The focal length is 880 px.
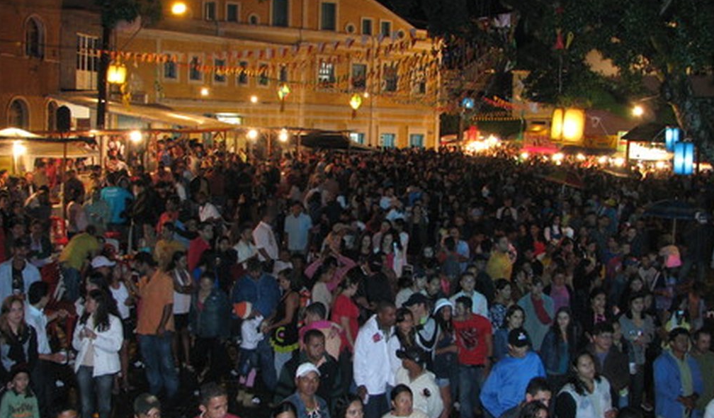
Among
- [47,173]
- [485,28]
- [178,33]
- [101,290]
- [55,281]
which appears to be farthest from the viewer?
[178,33]

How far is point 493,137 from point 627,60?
43.0 meters

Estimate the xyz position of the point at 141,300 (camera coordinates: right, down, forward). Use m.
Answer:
(-2.26, 0.96, 9.22)

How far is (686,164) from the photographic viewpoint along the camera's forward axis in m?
18.5

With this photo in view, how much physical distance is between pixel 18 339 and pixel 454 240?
20.6 ft

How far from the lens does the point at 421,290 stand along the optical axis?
9.68 m

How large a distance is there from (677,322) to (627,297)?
3.50 feet

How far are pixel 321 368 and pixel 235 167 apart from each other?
15270mm

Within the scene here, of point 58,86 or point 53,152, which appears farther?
point 58,86

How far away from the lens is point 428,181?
22.5m

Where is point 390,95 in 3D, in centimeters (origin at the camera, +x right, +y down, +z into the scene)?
(181, -610, 4716)

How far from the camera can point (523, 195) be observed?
2074 cm

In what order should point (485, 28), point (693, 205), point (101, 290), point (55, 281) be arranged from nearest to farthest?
1. point (101, 290)
2. point (55, 281)
3. point (693, 205)
4. point (485, 28)

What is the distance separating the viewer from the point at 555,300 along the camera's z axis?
9845 millimetres

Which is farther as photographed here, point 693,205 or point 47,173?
point 47,173

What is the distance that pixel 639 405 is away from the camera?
9438mm

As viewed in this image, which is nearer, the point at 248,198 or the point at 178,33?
the point at 248,198

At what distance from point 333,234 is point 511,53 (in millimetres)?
15471

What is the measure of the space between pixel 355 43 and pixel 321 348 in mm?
39890

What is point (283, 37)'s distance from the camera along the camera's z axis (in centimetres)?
4697

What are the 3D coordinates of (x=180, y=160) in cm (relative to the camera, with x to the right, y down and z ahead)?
(-478, -131, 2375)

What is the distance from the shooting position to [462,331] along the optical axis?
27.8 feet

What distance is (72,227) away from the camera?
539 inches
